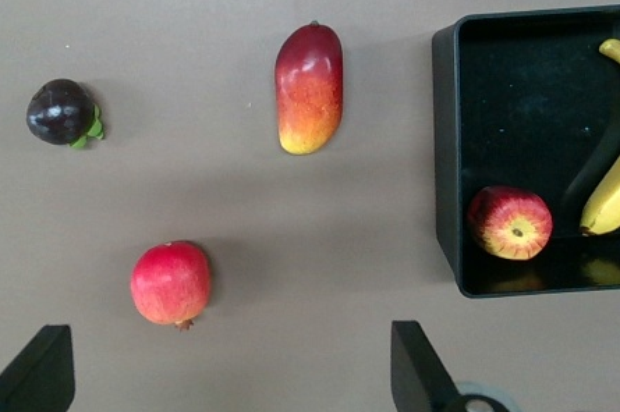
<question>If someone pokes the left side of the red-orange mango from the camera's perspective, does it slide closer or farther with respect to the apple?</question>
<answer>closer</answer>
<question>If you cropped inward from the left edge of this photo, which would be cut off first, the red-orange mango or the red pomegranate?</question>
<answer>the red pomegranate</answer>
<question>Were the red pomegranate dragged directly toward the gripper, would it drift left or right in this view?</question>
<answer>right</answer>
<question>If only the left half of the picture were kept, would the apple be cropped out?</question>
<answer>yes</answer>
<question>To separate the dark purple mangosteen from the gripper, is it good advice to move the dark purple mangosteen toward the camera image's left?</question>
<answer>yes</answer>
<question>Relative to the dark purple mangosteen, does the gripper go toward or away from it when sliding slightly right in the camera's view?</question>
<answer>away from</answer>
